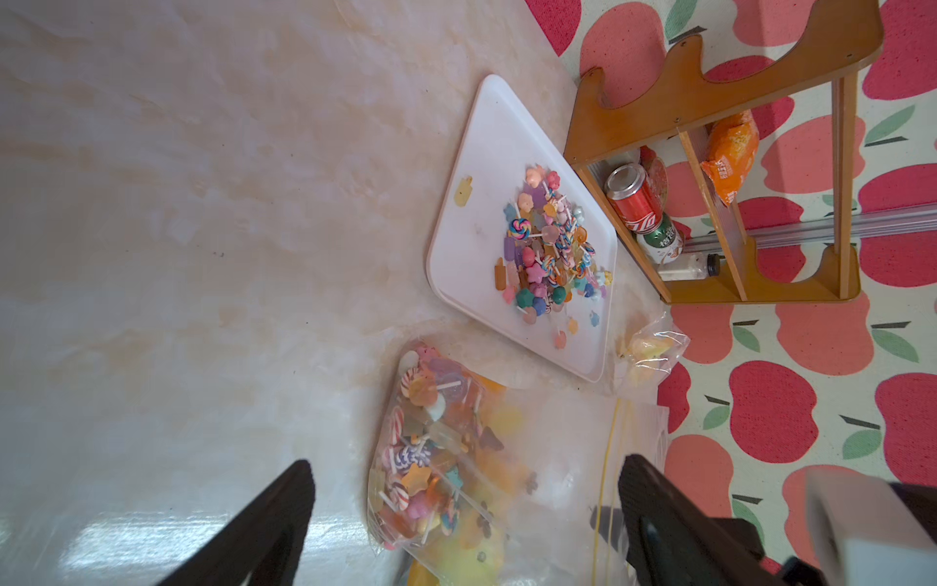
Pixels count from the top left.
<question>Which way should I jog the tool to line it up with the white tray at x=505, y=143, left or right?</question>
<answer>right</answer>
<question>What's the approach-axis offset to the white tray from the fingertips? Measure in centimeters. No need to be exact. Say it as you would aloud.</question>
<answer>thirty-eight centimetres</answer>
